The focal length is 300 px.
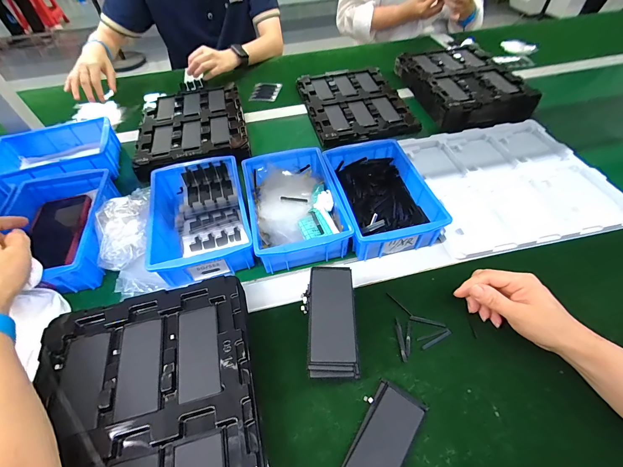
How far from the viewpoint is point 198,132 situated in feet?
2.021

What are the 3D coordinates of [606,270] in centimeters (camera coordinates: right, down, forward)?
(42.5, 5.3, 42.5)

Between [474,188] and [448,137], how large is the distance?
151mm

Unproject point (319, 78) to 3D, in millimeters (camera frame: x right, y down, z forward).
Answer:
(20, -407, 773)

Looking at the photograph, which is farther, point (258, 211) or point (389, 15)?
point (389, 15)

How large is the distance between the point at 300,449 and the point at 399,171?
1.386ft

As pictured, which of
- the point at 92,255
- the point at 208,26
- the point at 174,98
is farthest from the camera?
the point at 208,26

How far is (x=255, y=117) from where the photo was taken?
0.695 m

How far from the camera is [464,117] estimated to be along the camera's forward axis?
0.619 metres

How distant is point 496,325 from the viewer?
357 millimetres

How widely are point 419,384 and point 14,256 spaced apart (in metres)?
0.476

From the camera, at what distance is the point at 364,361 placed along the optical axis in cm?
34.5

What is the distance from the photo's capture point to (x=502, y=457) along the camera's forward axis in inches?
11.24

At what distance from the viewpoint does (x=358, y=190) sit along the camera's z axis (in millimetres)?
485

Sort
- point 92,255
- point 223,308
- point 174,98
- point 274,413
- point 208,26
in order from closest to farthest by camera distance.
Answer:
point 274,413 → point 223,308 → point 92,255 → point 174,98 → point 208,26

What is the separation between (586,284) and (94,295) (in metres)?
0.710

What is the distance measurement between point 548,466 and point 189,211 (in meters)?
0.527

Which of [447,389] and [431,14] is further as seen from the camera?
[431,14]

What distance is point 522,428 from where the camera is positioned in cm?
30.0

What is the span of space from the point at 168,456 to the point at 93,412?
9.1 centimetres

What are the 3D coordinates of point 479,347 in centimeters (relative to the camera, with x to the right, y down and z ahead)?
(20.0, 13.5, 35.0)

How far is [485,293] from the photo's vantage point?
0.339 metres

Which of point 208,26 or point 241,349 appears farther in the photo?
point 208,26
